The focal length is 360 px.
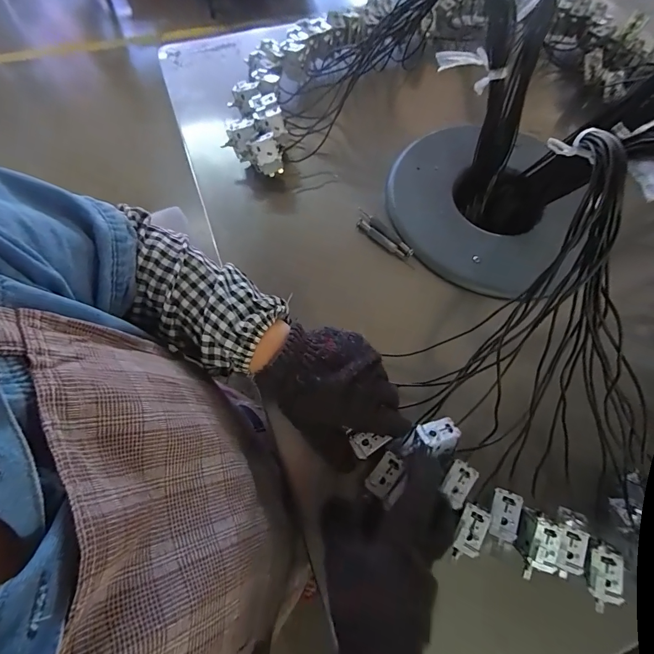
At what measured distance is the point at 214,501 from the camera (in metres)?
0.24

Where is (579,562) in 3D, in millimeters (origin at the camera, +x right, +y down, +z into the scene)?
(216, 202, 313)

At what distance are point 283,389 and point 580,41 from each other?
2.717ft

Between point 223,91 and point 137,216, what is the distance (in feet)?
1.59

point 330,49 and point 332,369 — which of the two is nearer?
point 332,369

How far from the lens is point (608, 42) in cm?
62.5

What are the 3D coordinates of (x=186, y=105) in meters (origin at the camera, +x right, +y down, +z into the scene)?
(-0.263, -0.414, 0.681)

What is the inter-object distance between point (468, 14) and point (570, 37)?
7.59 inches

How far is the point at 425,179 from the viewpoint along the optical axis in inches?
21.10

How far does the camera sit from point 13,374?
0.17 metres

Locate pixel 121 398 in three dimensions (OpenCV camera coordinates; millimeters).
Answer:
(-116, 41, 206)

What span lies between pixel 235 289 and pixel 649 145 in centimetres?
37.8

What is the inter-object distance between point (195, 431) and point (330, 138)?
52.6 cm

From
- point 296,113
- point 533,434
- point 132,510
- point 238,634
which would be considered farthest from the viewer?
point 296,113

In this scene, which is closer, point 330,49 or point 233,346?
point 233,346

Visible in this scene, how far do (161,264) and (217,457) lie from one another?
0.17 m

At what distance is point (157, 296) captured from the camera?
31.0 centimetres

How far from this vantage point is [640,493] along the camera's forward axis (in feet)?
1.14

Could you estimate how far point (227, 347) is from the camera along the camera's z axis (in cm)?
29.6

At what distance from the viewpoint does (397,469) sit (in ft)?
1.07

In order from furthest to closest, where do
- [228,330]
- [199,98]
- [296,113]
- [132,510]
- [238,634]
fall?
1. [199,98]
2. [296,113]
3. [228,330]
4. [238,634]
5. [132,510]

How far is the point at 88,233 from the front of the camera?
0.901 ft

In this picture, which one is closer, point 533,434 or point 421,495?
point 421,495
